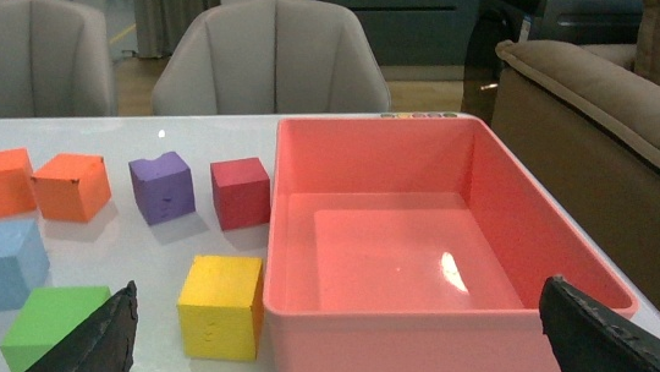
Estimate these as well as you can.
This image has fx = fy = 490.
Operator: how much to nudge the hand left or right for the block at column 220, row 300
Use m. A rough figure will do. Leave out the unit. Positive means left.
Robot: 0.05
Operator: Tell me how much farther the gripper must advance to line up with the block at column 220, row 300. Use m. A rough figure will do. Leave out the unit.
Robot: 0.21
